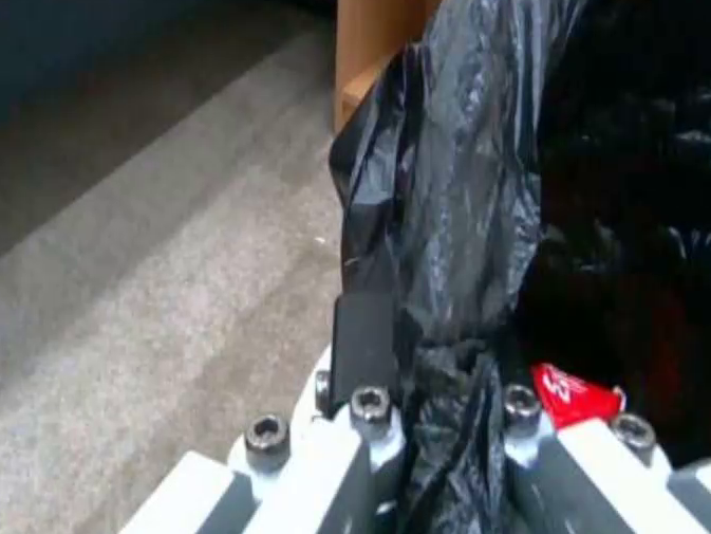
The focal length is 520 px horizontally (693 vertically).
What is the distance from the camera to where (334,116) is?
34.41 inches

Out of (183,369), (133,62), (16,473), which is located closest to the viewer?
(16,473)

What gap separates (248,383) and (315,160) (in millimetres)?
333

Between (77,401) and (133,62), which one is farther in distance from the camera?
(133,62)

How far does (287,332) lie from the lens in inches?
23.21

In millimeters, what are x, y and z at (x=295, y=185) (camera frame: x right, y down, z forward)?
(-87, -88, 753)

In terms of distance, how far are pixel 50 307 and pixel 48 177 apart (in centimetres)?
20.9

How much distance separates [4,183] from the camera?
72.2 centimetres

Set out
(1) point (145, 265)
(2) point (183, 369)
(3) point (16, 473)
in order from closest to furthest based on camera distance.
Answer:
(3) point (16, 473)
(2) point (183, 369)
(1) point (145, 265)

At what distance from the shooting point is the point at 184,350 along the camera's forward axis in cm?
56.8

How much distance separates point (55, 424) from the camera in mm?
505

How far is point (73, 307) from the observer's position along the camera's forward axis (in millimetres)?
597

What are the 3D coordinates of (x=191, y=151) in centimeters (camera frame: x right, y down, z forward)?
(-24.9, -13.1, 79.0)

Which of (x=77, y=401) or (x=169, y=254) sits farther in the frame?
(x=169, y=254)

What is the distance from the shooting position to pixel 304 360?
569 mm

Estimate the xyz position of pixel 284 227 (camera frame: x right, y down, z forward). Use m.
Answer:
(-0.095, -0.039, 0.697)

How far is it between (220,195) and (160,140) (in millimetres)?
150

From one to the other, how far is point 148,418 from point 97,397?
59 mm

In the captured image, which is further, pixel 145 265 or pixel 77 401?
pixel 145 265

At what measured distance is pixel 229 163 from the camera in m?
0.78

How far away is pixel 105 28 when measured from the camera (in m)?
0.54

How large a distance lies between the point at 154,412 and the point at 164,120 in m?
0.44

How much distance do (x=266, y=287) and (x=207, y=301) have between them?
7.1cm
